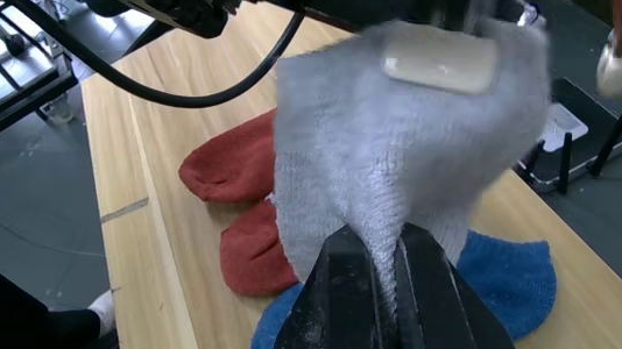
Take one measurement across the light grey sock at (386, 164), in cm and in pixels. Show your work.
Real span ~ 5.6 cm
Opposite edges: (275, 164), (513, 164)
Span in the image = 513 - 275 = 238 px
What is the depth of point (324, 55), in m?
0.105
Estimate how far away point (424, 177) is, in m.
0.095
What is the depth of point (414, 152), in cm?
9.1
